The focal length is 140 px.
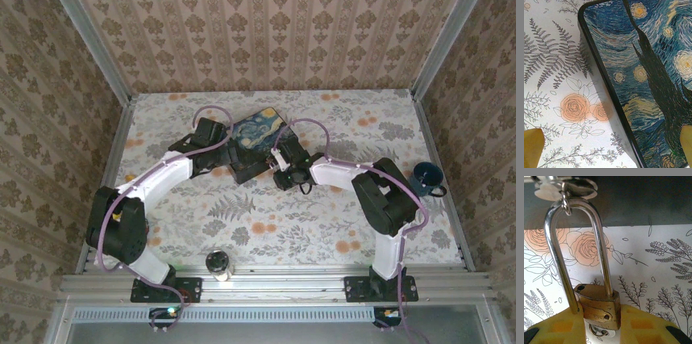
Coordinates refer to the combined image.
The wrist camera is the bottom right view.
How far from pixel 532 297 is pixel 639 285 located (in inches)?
3.34

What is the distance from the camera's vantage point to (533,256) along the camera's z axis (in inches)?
4.23

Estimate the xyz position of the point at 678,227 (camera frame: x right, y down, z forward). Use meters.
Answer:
(0.052, -0.024, 0.103)

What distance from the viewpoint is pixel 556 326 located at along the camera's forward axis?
0.07m

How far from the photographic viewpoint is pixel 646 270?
0.10 m

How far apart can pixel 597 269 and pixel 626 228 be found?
0.125 ft

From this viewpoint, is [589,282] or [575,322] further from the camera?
[589,282]

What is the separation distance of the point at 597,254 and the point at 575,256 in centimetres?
1.7

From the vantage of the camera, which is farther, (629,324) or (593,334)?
(593,334)

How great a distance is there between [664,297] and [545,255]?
3.81 inches

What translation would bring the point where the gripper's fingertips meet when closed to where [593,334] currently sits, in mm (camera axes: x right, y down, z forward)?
(-7, 19, 7)

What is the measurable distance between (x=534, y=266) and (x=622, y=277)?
0.233ft

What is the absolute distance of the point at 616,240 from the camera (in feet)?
0.34

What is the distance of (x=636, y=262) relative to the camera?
10.4 centimetres

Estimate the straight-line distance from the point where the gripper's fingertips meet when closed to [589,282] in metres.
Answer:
0.02

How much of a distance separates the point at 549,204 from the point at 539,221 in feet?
0.10

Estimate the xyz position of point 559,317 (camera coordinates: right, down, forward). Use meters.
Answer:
(-0.026, 0.031, 0.072)

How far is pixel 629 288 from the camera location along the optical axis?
10.3 centimetres

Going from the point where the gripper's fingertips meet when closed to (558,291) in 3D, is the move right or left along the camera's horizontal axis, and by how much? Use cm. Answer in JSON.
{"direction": "left", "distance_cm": 3.5}

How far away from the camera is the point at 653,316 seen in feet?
0.24

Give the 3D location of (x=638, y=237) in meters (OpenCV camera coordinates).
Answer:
(0.022, -0.017, 0.104)

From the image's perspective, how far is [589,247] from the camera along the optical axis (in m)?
0.11

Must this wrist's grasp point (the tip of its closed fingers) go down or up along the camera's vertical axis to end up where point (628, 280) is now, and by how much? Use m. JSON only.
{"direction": "up", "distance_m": 0.020}

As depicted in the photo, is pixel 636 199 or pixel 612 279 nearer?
pixel 636 199

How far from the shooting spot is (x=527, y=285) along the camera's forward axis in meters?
0.11
